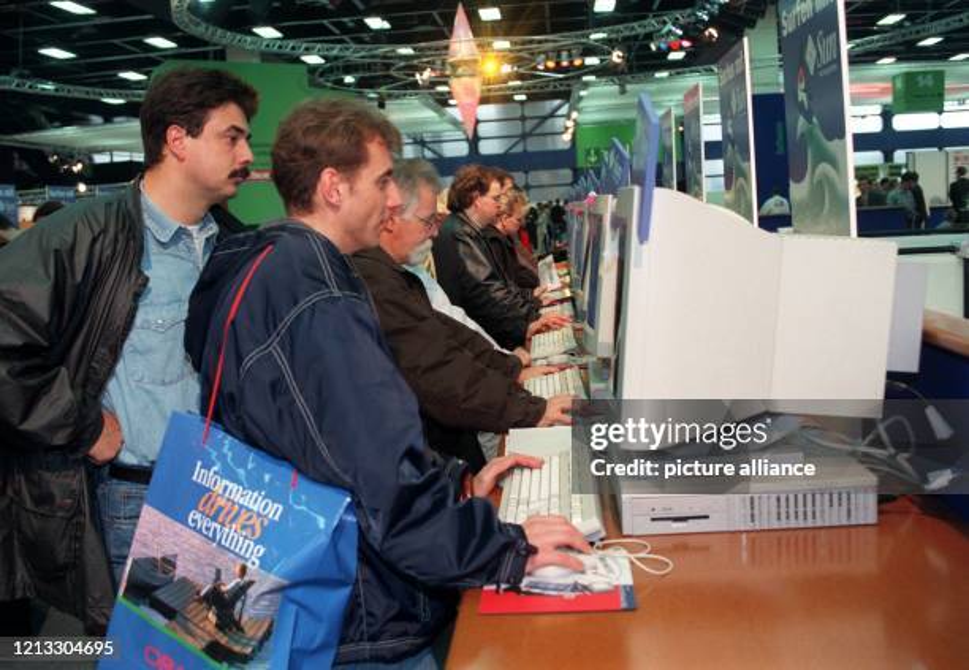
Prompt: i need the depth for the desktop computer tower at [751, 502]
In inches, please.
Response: 90.3 in

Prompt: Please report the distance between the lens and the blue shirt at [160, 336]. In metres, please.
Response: 2.705 m

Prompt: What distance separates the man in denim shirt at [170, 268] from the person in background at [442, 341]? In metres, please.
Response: 0.623 m

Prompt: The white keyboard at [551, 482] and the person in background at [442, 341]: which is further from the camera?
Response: the person in background

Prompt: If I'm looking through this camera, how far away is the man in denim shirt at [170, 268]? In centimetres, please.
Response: 276.0 cm

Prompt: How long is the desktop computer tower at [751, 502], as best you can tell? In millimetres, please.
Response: 433 mm

